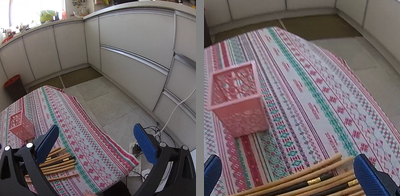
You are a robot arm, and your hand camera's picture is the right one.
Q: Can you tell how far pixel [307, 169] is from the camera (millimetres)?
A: It's about 236 millimeters away.
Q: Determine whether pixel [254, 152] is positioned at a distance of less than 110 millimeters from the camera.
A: no
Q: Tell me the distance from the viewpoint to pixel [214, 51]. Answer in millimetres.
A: Its depth is about 431 millimeters.
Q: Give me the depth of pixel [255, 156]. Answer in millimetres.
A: It's 250 millimeters away.
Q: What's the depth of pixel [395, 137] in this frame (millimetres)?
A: Its depth is about 268 millimeters.
